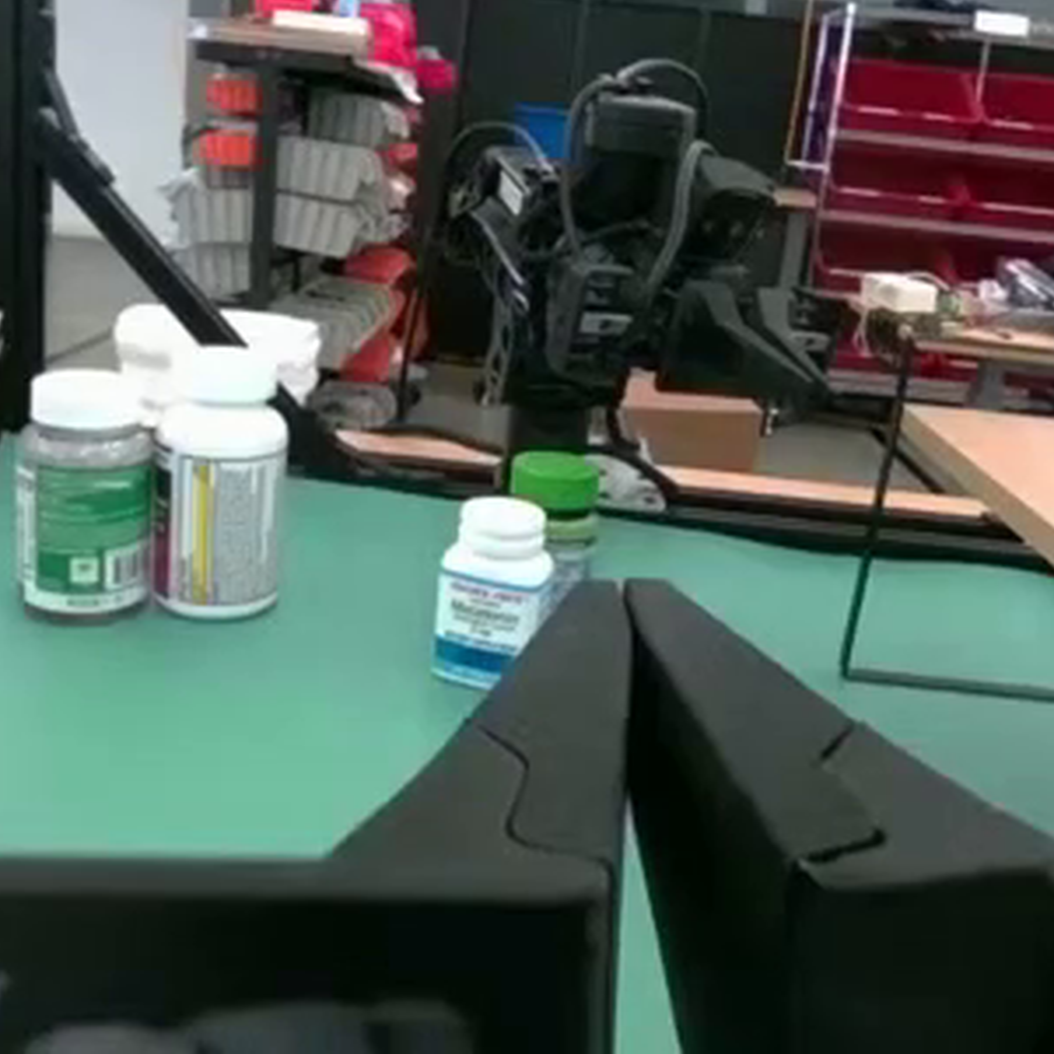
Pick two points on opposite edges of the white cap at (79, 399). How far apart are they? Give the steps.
True span ≈ 4.8 cm
Endpoints: (33, 399), (138, 399)
Apparent span = 138 - 33 = 105 px
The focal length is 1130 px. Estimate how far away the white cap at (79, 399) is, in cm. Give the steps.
Distance = focal length × true span / apparent span = 1130 × 4.8 / 105 = 51.7 cm
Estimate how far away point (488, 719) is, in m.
0.075
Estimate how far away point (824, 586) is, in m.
0.690
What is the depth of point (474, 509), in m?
0.527
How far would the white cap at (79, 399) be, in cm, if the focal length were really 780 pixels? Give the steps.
Distance = focal length × true span / apparent span = 780 × 4.8 / 105 = 35.7 cm
